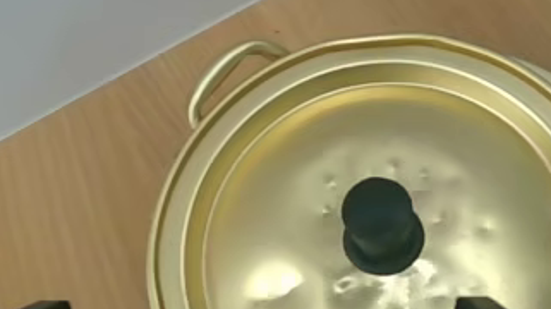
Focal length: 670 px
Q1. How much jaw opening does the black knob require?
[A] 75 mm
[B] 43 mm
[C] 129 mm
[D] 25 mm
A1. [D]

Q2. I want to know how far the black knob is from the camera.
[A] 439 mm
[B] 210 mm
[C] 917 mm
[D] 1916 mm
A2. [B]

